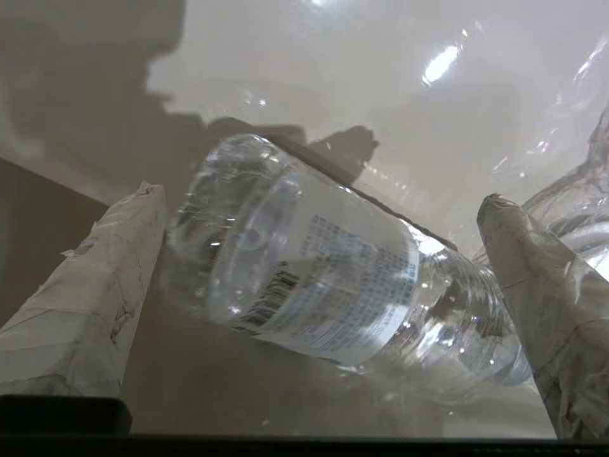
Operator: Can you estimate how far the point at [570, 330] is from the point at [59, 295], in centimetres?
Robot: About 10.0 cm apart.
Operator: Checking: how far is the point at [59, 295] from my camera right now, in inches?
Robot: About 3.0 in from the camera.
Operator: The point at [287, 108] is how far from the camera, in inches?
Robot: Roughly 6.5 in from the viewpoint.
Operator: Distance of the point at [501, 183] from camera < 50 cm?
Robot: yes
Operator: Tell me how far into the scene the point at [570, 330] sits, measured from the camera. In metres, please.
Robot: It's 0.082 m away.
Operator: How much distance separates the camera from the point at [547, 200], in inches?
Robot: I'd say 8.1 in.
